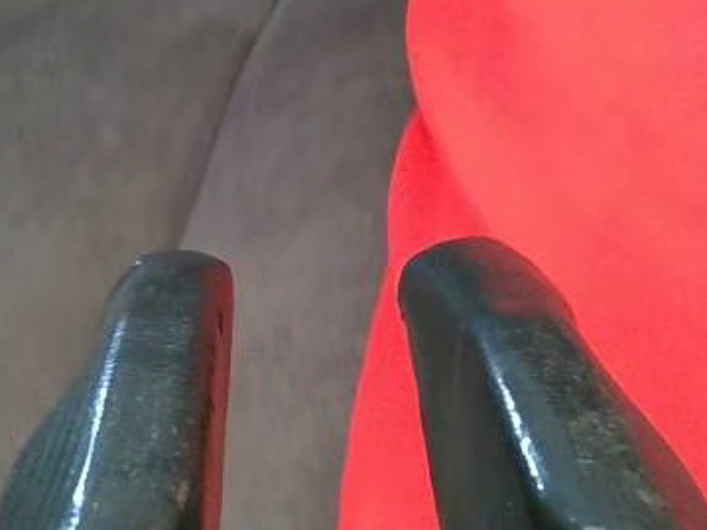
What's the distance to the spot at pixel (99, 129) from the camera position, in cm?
Maybe 46.2 cm.
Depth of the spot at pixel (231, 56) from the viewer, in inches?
19.7 in.
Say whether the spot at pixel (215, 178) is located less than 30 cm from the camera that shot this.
no
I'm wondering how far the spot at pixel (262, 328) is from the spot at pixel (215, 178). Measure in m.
I get 0.106 m.
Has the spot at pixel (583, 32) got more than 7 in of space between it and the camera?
yes
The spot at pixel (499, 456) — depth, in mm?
Somewhere near 68 mm.
